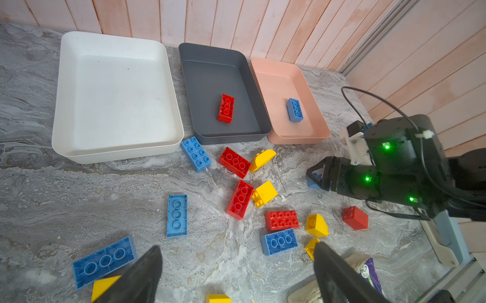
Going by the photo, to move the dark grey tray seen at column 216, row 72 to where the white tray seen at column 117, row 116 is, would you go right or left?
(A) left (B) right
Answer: A
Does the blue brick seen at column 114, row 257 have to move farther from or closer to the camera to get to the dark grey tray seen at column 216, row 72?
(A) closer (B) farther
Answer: B
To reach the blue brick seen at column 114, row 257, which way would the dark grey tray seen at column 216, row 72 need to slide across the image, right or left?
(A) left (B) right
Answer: A
